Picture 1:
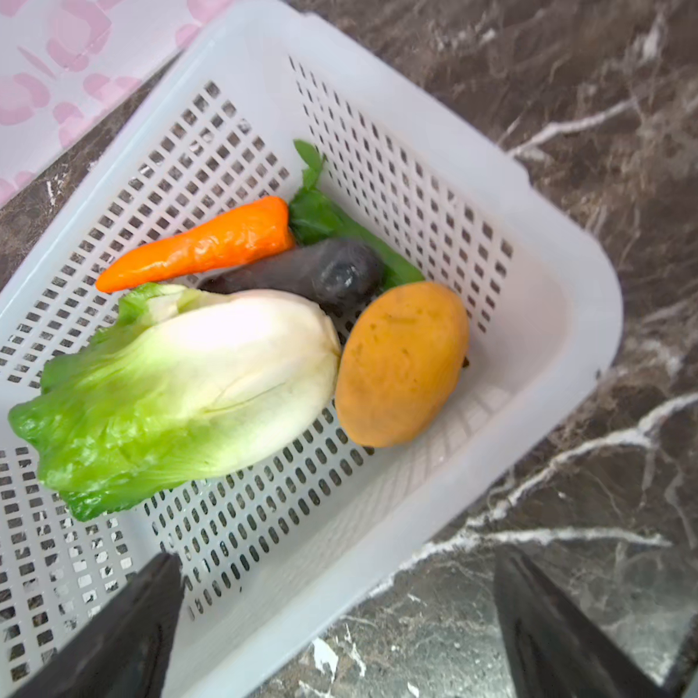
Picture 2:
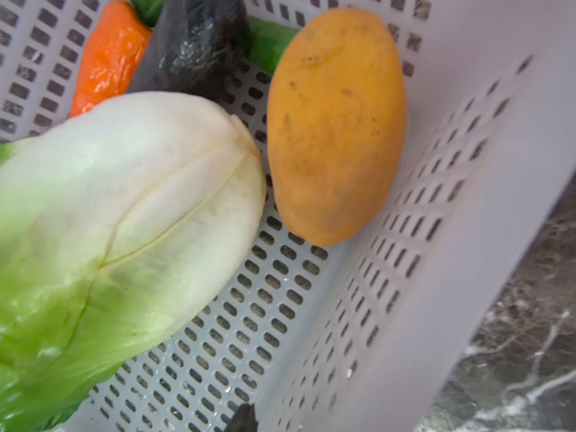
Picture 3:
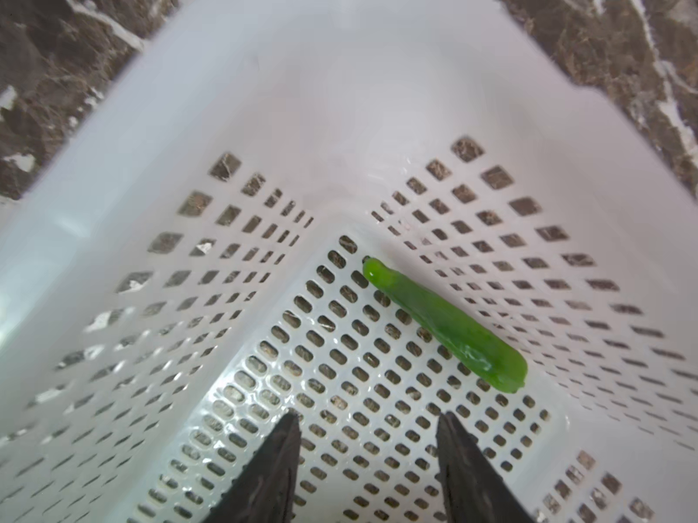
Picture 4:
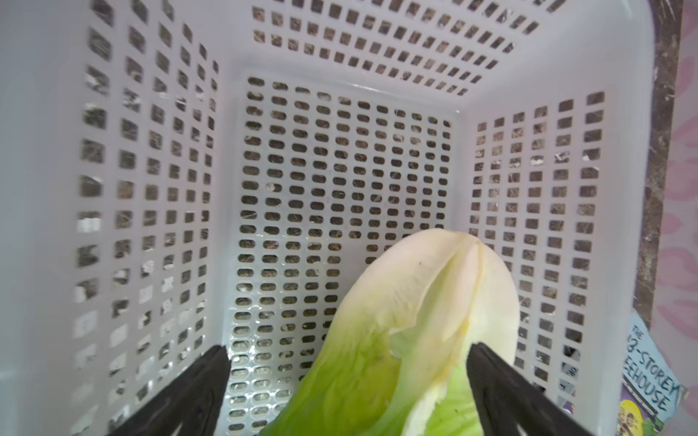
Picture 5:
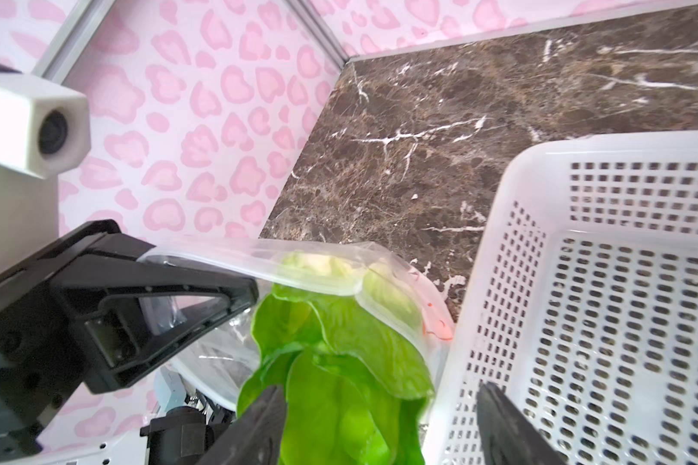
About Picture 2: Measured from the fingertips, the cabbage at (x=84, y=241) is 8.9 centimetres away.
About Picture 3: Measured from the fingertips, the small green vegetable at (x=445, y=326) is 7.4 centimetres away.
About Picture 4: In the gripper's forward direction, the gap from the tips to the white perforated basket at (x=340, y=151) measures 12.9 centimetres.
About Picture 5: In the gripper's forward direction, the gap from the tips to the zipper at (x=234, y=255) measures 8.0 centimetres.
